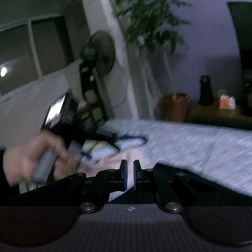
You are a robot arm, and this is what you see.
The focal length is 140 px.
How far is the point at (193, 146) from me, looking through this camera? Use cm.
44.8 centimetres
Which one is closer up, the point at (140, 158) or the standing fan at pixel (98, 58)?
the point at (140, 158)
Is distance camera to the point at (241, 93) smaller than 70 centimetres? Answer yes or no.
no
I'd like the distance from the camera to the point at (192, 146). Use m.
0.452 metres
